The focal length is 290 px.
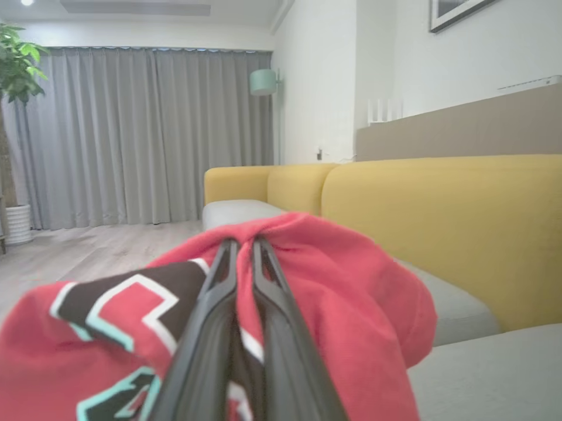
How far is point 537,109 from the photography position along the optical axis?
94.9cm

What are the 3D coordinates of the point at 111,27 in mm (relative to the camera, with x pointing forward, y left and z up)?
(2935, 1842, 2014)

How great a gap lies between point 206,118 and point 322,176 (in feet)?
7.326

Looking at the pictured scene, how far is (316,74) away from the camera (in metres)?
2.401

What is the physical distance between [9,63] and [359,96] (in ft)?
9.176

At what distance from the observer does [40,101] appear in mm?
2838

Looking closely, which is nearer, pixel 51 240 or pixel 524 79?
pixel 524 79

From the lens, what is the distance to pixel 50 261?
1.902 metres

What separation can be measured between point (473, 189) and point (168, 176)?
3.183 meters

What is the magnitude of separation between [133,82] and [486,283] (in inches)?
142.10

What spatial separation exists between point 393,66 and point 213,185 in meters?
1.709

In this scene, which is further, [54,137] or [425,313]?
[54,137]

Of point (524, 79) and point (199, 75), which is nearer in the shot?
point (524, 79)

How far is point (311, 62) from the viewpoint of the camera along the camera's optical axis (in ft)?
8.140

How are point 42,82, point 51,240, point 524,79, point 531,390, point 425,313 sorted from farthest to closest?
point 42,82 → point 51,240 → point 524,79 → point 531,390 → point 425,313

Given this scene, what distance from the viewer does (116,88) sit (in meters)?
3.071

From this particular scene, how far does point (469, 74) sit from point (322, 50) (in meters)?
1.165

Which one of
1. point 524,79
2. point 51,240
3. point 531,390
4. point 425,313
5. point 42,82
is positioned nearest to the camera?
point 425,313

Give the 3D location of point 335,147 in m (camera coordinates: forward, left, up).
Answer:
(2.161, -0.385, 0.455)

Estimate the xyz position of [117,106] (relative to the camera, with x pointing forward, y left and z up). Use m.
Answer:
(3.101, 1.865, 1.202)

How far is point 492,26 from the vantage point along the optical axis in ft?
4.389

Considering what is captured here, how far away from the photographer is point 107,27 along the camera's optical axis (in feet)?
9.593

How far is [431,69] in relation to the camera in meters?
1.668
